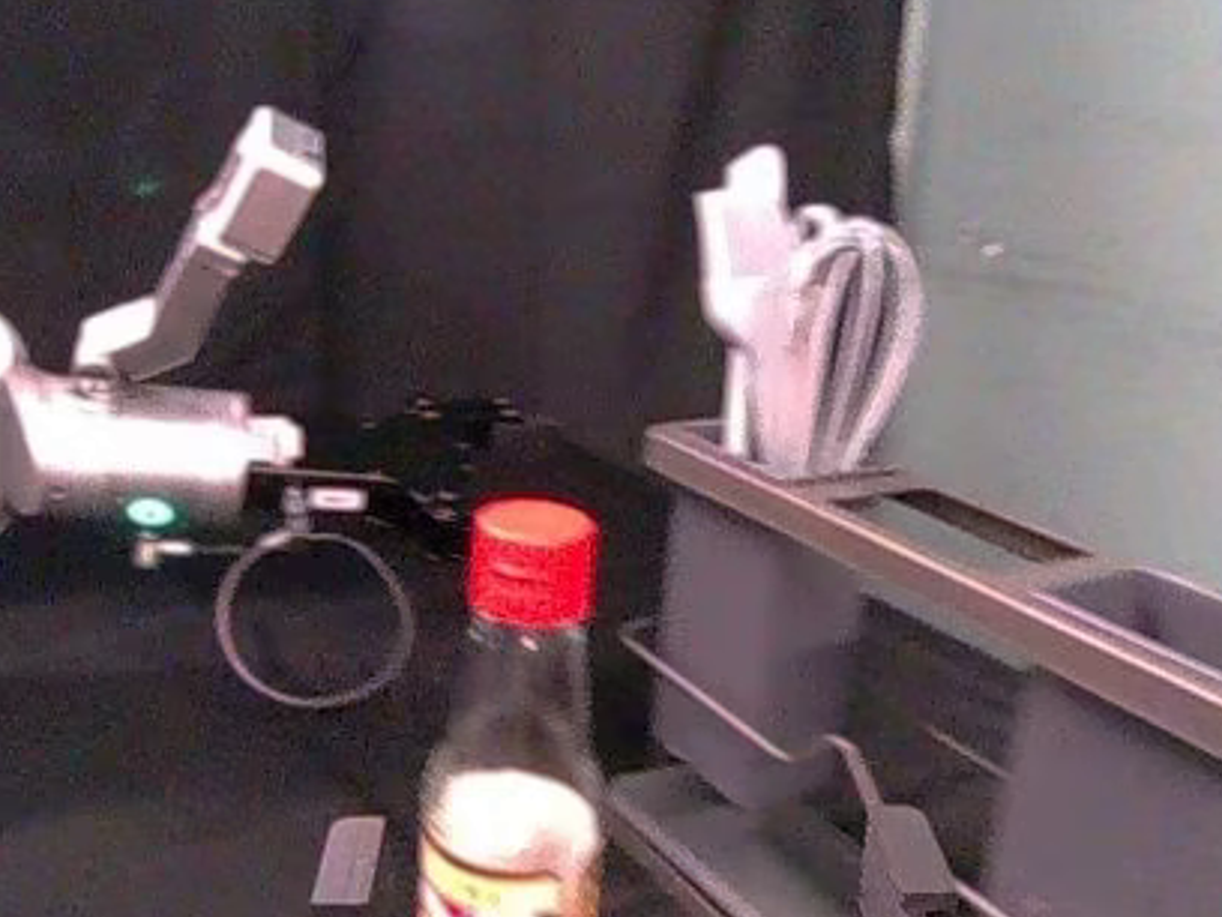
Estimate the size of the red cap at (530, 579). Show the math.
Real size ≈ 3.1 cm
Opposite edges: (527, 624), (538, 502)
Size in the image = √((538 - 527)² + (624 - 502)²) = 122 px
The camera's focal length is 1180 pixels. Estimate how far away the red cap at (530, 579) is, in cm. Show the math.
Depth = focal length × real size / size in the image = 1180 × 3.1 / 122 = 30.0 cm
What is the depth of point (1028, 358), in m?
0.936
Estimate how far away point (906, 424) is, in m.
1.046
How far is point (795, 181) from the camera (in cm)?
99.9
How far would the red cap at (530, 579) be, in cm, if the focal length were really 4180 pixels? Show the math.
Depth = focal length × real size / size in the image = 4180 × 3.1 / 122 = 106.2 cm
